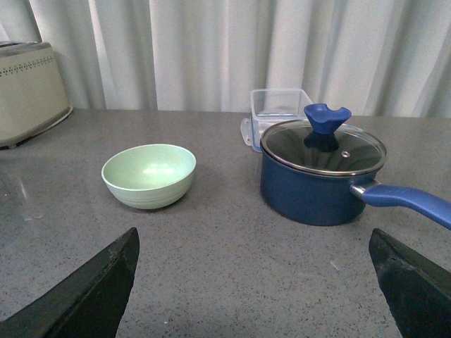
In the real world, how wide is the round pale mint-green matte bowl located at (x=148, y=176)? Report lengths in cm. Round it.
I'd say 13 cm.
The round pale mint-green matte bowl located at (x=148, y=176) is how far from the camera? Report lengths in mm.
463 mm from the camera.
